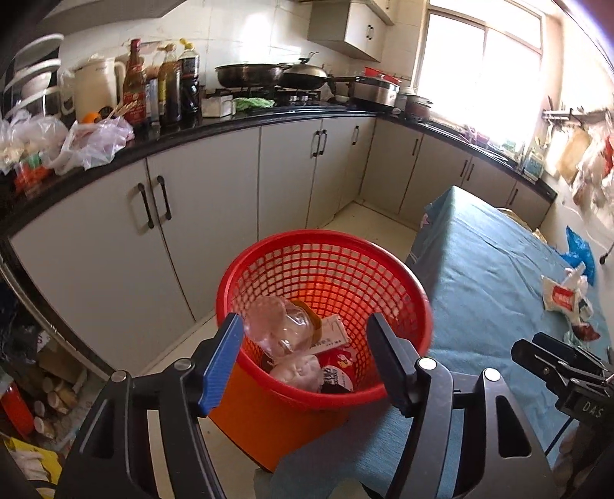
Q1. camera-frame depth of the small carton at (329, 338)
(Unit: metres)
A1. 0.318

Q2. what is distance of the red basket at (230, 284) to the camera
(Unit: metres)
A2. 0.217

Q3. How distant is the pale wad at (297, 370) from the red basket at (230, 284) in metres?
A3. 0.135

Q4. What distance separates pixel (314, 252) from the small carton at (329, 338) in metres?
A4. 0.124

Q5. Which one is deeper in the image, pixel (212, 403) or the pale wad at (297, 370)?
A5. pale wad at (297, 370)

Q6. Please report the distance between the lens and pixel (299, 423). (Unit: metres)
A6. 0.257

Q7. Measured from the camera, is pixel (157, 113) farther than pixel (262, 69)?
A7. No

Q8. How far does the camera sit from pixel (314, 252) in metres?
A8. 0.302

